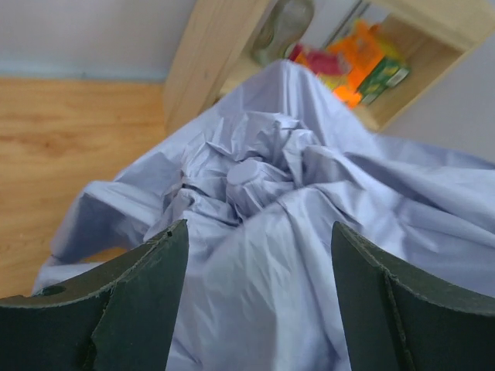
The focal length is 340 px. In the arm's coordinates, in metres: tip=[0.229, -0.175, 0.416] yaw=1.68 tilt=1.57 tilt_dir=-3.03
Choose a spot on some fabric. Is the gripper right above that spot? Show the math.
Fabric: at (433, 205)
Going straight down, the gripper lands at: (228, 259)
Gap right in the picture ≈ 0.147 m
Gap up in the picture ≈ 0.067 m
Picture right, in the arm's axes = (cos(yaw), sin(yaw)) = (cos(1.68), sin(1.68)) = (-0.109, 0.994)
Picture up, in the arm's axes = (-sin(yaw), cos(yaw)) = (-0.994, -0.109)
Move = gap right × picture right + gap up × picture up = 0.147 × (-0.109, 0.994) + 0.067 × (-0.994, -0.109) = (-0.083, 0.139) m
New position = tip + move = (0.229, -0.175) + (-0.083, 0.139) = (0.146, -0.036) m
Distance to move = √((-0.083)² + 0.139²) = 0.162 m
Lined up (within 0.02 m)? 0.162 ≥ 0.02, so no
